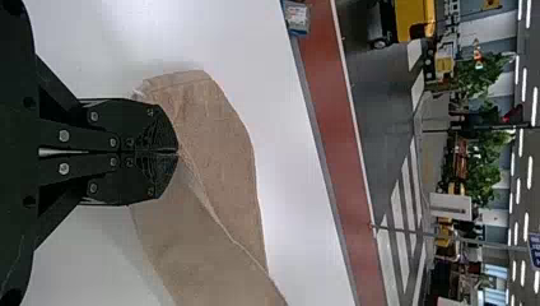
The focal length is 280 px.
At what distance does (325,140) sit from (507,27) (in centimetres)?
1277.5

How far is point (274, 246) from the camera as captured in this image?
534mm

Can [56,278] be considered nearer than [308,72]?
Yes

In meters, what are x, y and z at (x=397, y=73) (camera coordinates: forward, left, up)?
(5.139, -2.395, 1.470)

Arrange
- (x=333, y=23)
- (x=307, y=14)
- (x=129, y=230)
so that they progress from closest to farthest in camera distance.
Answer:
(x=129, y=230) < (x=307, y=14) < (x=333, y=23)

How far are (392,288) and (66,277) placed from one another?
211.59 inches

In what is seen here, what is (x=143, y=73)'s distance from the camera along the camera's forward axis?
0.327 m

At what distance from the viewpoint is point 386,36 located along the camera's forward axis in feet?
12.141

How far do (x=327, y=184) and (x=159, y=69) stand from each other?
7.895 feet

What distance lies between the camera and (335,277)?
75.6 cm

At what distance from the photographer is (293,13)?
6.363 feet

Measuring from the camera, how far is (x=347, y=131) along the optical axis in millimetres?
3041

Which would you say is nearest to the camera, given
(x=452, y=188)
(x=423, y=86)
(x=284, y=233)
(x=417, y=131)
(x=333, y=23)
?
(x=284, y=233)

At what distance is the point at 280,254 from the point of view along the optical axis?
55.2 cm

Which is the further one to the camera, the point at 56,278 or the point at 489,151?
the point at 489,151

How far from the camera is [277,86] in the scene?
0.548 meters

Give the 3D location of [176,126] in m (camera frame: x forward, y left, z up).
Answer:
(0.358, 0.122, 0.032)

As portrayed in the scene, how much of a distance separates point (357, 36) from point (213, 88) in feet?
11.399

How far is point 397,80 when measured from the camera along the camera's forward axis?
5128mm

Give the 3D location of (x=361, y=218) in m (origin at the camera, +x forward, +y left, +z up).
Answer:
(3.381, -1.117, -0.821)

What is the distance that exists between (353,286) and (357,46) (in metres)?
2.864

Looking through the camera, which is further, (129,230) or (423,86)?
(423,86)

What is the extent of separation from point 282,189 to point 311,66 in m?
2.016
